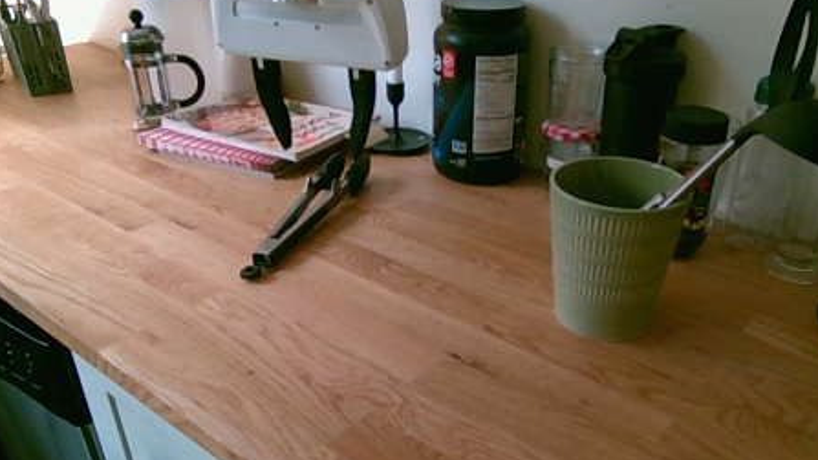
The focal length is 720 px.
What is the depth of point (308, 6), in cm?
65.8
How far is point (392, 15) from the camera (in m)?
0.64
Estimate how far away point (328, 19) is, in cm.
65.6
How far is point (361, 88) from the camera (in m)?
0.69
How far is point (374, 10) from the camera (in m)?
0.62
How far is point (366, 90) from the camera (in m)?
0.70
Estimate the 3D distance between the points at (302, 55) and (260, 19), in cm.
5.3
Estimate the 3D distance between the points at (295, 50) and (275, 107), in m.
0.07
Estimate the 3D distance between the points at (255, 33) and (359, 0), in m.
0.12
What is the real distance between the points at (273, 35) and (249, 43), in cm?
3.1
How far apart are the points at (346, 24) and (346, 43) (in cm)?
1.6
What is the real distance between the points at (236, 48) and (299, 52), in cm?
7.4
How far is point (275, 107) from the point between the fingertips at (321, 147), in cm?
6.1
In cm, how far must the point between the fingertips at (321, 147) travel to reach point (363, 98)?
8.4
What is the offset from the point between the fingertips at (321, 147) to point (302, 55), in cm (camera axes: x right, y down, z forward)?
-0.7, -7.3, -6.9
